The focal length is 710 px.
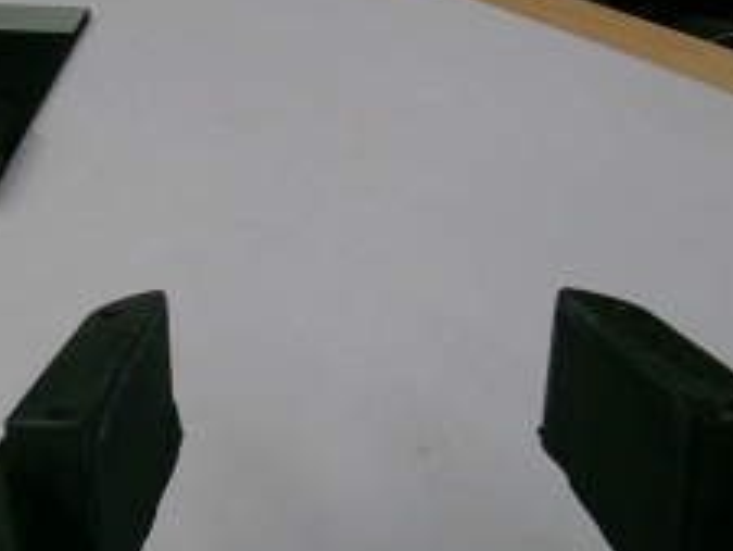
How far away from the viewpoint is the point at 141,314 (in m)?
0.09

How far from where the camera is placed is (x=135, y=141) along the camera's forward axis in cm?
27.6

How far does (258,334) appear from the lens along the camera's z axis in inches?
8.35

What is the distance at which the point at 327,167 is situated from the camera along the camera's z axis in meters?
0.28

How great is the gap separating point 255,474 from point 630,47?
1.120ft

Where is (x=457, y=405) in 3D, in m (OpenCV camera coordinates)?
(0.025, 0.037, 0.201)

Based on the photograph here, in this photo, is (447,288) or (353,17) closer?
(447,288)

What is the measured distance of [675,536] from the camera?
7.5 centimetres

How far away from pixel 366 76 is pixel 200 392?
0.621 feet

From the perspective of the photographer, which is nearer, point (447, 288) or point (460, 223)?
point (447, 288)

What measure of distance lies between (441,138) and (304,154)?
0.06m

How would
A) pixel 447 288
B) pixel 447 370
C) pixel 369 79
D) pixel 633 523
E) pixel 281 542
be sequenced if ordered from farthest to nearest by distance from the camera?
pixel 369 79, pixel 447 288, pixel 447 370, pixel 281 542, pixel 633 523

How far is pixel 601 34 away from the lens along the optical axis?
1.380ft

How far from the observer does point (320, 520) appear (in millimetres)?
171

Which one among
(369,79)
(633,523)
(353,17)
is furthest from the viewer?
(353,17)

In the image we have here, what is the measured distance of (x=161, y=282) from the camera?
0.22m

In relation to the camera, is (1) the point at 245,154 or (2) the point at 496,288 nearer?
(2) the point at 496,288

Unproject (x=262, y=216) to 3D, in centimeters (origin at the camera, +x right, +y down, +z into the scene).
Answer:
(-3.7, -2.1, 25.1)

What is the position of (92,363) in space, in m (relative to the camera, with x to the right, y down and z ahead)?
(-0.031, 0.010, 0.078)

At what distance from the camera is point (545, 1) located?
1.476 ft

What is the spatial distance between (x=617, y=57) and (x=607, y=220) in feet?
0.45

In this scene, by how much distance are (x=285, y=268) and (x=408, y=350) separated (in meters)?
0.05

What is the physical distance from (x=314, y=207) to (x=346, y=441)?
9.9 centimetres
